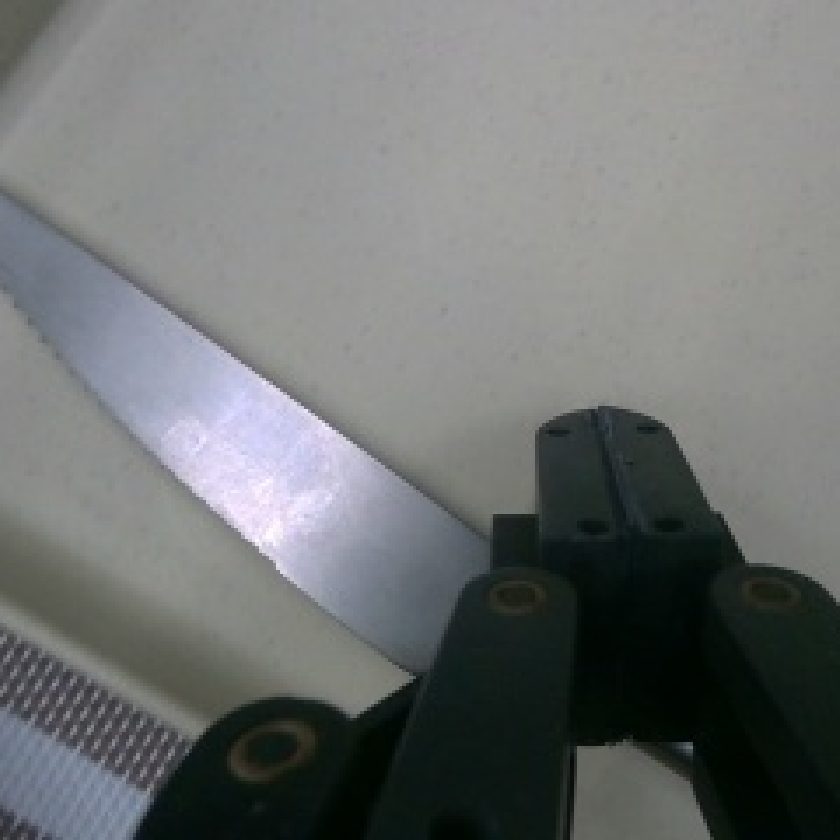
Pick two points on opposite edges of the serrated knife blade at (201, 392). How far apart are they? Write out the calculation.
Real size: about 2.0 cm
Opposite edges: (156, 455), (228, 356)
Apparent size = sqrt((228 - 156)^2 + (455 - 356)^2) = 122 px
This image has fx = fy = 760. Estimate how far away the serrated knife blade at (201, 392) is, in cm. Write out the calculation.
Distance from the camera = focal length * real size / apparent size = 760 * 2.0 / 122 = 12.5 cm
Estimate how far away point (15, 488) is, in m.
0.122
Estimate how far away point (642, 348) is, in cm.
12.9
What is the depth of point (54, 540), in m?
0.122
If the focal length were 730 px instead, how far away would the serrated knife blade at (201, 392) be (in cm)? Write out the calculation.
Distance from the camera = focal length * real size / apparent size = 730 * 2.0 / 122 = 12.0 cm
